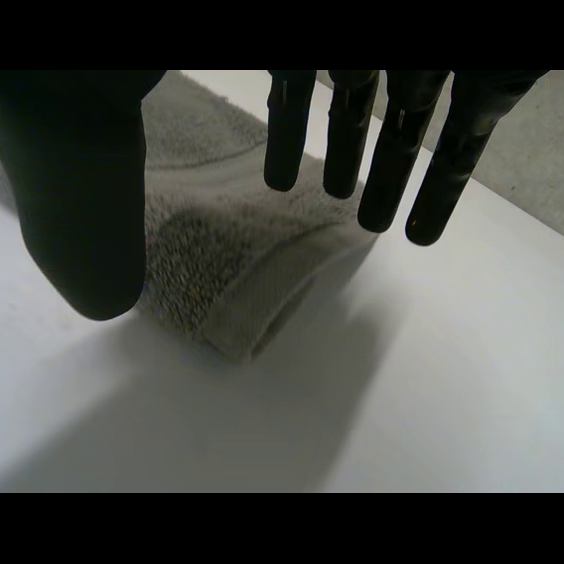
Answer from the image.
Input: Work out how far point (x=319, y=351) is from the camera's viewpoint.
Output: Somewhere near 26.4 cm.
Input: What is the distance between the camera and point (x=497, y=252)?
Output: 43.8 cm.
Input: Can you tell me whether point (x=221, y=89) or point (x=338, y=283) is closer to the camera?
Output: Looks like point (x=338, y=283).
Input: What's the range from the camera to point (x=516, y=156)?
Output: The depth is 55.7 cm.
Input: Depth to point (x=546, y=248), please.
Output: The depth is 49.4 cm.
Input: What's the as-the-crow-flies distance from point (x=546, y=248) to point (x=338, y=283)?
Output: Best guess: 34.9 cm.
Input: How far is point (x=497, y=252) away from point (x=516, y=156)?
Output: Approximately 21.1 cm.
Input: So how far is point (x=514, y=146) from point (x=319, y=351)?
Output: About 48.7 cm apart.
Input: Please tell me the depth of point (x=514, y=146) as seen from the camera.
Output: 55.5 cm.
